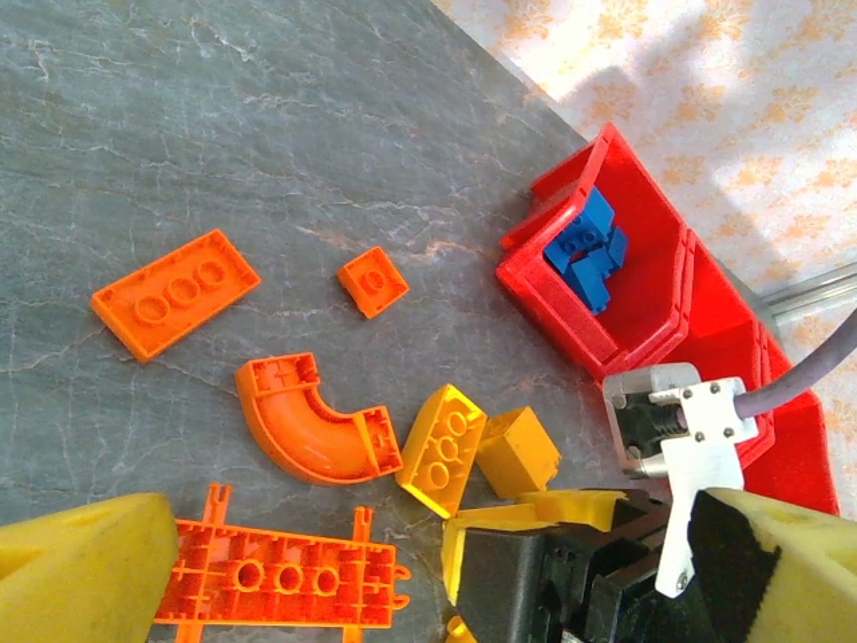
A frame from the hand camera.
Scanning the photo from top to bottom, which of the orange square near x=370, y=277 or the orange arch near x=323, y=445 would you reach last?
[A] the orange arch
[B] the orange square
A
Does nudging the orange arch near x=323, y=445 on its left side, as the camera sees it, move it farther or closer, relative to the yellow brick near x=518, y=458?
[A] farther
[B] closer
B
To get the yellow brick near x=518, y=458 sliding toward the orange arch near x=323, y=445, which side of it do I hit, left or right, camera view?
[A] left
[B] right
B
